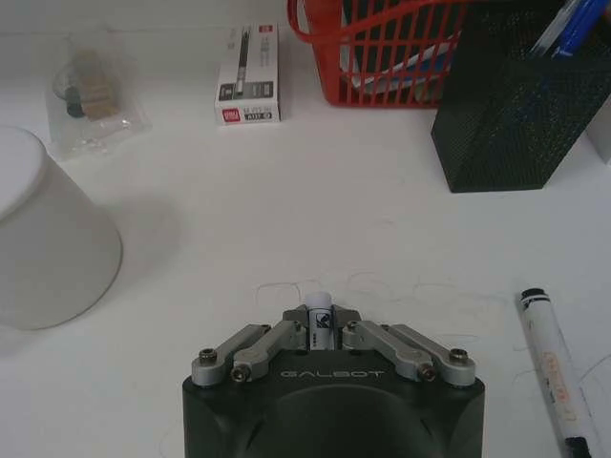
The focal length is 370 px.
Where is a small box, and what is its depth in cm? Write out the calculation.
Location: (248, 76)
Edges: (218, 75), (278, 73)
Size in the image = sqrt((278 - 218)^2 + (75 - 73)^2) = 60 px
Physical size: about 5.7 cm
Depth = focal length * physical size / size in the image = 370 * 5.7 / 60 = 35.1 cm
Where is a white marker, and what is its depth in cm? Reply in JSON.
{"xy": [551, 370], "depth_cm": 20.2}
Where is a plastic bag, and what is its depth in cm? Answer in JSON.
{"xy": [91, 95], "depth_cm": 36.3}
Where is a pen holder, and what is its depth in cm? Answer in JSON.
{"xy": [516, 105], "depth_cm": 22.3}
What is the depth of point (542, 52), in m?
0.239
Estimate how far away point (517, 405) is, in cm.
20.3
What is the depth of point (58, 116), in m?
0.356
